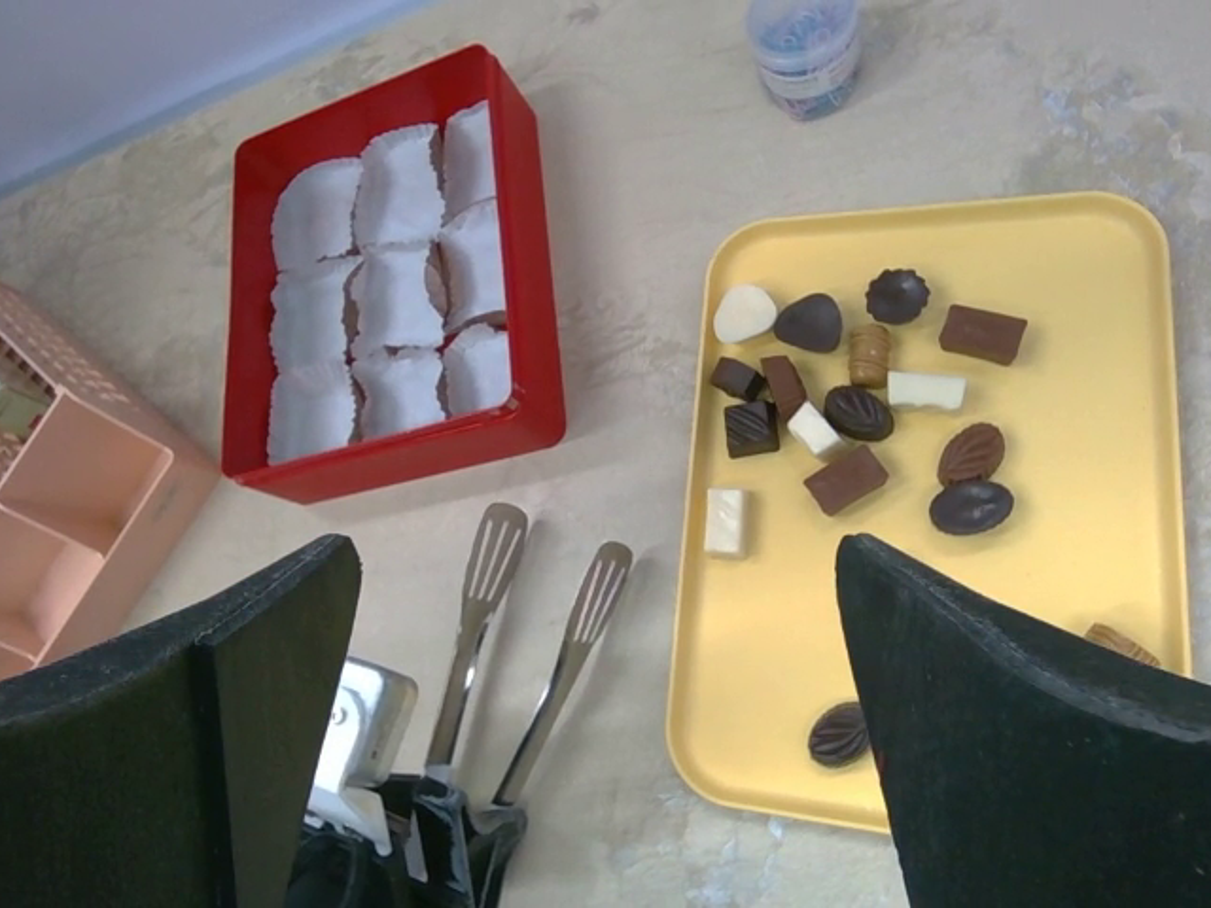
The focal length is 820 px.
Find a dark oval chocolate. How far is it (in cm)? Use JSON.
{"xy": [969, 509], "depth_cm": 37.0}
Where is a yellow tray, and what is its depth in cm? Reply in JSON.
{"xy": [1053, 260], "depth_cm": 40.4}
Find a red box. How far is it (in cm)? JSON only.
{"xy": [424, 95], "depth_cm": 54.0}
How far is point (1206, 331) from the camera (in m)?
0.37
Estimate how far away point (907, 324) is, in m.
0.42
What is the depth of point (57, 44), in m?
0.66
